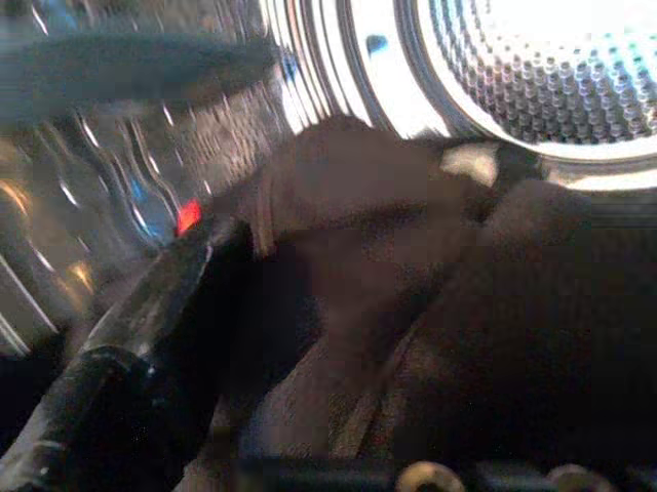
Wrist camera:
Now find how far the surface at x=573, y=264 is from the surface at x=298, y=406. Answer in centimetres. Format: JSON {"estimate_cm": 5.1}
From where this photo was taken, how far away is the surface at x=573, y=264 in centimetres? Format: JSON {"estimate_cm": 6.6}
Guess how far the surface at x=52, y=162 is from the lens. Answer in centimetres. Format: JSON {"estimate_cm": 26.7}
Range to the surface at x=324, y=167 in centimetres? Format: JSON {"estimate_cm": 10.3}
